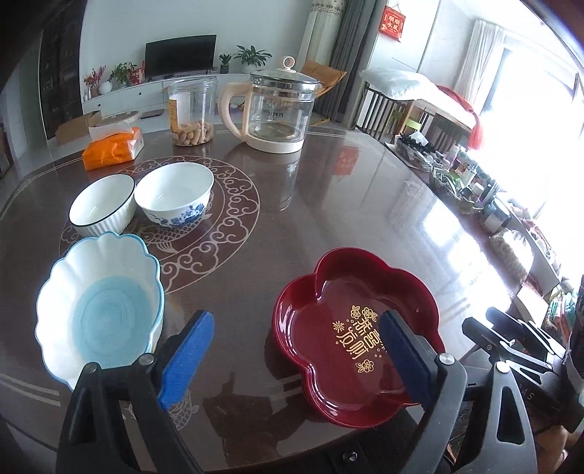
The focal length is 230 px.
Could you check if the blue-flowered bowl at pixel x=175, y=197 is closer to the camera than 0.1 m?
no
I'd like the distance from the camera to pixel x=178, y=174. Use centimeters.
Somewhere near 29 cm.
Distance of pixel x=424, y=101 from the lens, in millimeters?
It's 1371 mm away.
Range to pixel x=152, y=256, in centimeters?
Depth: 19 cm.
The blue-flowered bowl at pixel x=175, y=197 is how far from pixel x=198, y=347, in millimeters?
About 268 mm.
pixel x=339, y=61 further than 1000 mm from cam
yes
